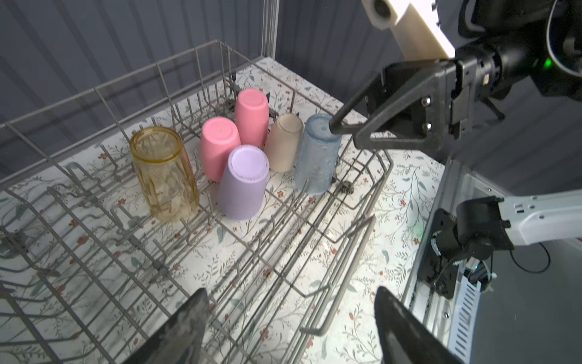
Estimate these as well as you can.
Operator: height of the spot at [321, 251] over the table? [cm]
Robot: 0.0 centimetres.
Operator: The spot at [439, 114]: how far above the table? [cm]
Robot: 31.4 centimetres.
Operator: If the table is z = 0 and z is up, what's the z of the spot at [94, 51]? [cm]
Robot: 14.7 centimetres.
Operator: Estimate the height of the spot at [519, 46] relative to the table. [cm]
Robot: 34.9 centimetres.
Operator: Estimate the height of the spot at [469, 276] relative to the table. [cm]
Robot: 0.0 centimetres.
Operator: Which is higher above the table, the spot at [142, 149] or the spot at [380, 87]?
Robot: The spot at [380, 87].
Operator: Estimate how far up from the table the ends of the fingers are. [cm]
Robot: 30.4 centimetres.
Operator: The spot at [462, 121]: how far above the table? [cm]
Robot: 31.1 centimetres.
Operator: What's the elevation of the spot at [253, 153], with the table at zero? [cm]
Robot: 17.0 centimetres.
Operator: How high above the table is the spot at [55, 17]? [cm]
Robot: 20.6 centimetres.
